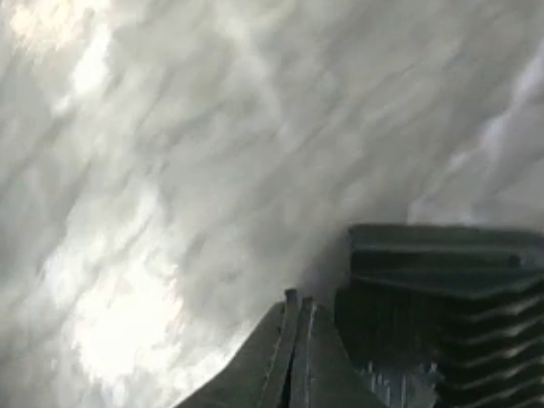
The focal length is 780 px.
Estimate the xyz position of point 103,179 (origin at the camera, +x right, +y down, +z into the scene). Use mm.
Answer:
(-31, -5, 147)

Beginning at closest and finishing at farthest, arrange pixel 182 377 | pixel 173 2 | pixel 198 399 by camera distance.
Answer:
1. pixel 198 399
2. pixel 173 2
3. pixel 182 377

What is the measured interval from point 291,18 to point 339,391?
67 millimetres

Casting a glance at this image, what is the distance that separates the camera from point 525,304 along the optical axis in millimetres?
142

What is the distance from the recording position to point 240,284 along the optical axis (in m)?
0.154

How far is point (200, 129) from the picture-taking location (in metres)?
0.143

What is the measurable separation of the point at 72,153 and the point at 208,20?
0.116 feet

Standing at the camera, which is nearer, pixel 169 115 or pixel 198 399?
pixel 198 399

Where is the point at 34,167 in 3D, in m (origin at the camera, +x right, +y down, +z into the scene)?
(-0.044, -0.007, 0.147)

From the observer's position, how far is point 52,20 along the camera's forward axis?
0.137 metres

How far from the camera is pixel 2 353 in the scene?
16.2cm

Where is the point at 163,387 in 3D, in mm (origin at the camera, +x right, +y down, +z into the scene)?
(-22, 38, 163)

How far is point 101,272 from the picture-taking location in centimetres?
15.4

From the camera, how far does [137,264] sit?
0.153m

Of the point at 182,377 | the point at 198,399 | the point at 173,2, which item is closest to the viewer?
the point at 198,399

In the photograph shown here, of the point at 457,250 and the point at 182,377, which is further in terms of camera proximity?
the point at 182,377

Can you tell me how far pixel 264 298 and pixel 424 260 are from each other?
33mm

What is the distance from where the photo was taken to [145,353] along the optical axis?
160 mm

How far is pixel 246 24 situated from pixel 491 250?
6.0 cm

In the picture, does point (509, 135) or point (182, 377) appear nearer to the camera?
point (509, 135)

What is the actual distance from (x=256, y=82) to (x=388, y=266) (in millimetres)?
41

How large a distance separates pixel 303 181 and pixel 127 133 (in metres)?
0.033

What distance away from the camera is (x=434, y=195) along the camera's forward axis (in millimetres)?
145
